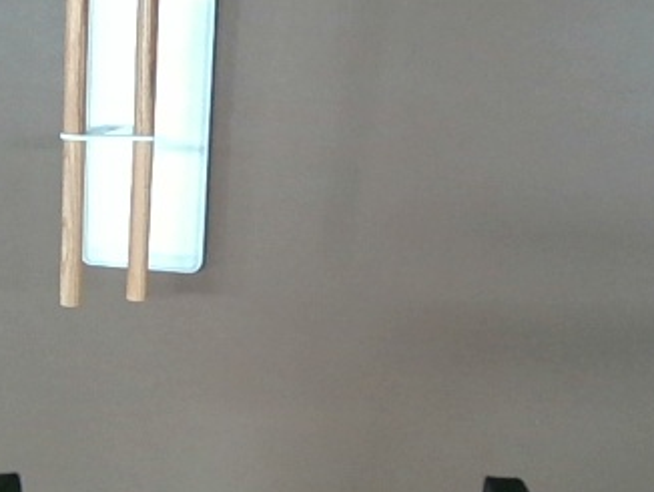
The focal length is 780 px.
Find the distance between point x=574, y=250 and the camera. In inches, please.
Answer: 26 inches
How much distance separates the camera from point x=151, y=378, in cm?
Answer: 68 centimeters
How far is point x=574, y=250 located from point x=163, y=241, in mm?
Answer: 346 millimeters
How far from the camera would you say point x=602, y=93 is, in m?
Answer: 0.64 meters
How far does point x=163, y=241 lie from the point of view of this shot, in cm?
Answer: 66 centimeters
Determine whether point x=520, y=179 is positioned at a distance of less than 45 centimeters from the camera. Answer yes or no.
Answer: no
